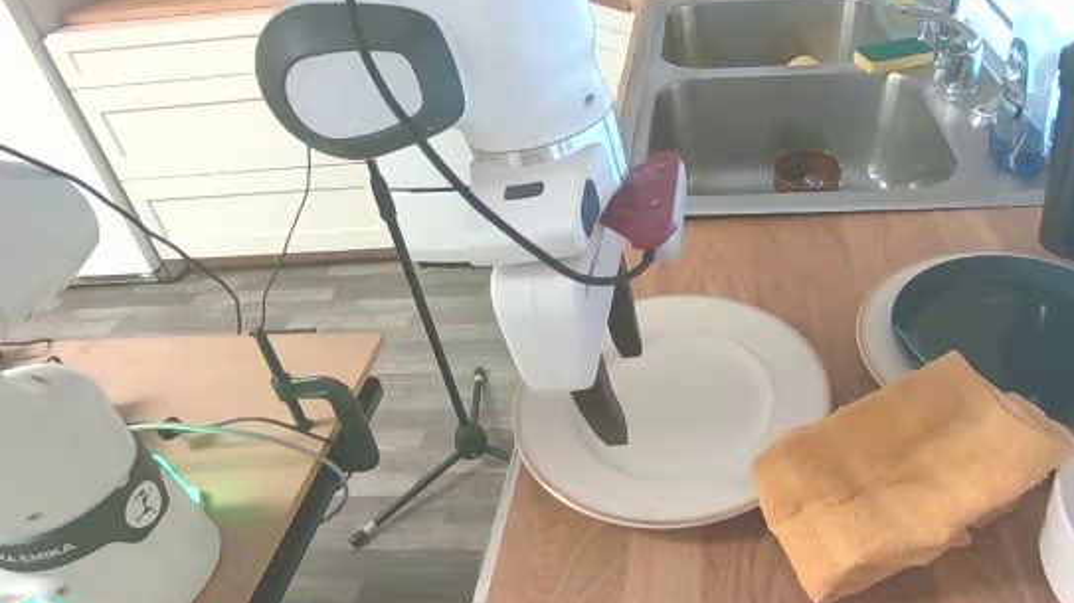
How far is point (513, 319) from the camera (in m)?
0.401
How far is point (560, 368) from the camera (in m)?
0.409
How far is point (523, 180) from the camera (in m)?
0.411
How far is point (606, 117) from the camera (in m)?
0.425
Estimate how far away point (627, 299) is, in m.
0.557
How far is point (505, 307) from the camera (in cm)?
40.0
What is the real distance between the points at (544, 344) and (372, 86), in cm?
15.6
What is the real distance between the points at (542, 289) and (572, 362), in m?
0.044
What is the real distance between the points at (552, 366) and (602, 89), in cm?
15.2
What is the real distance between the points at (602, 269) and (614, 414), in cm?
9.4
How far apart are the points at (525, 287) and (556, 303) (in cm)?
1.8
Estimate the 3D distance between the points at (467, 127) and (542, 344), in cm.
12.3
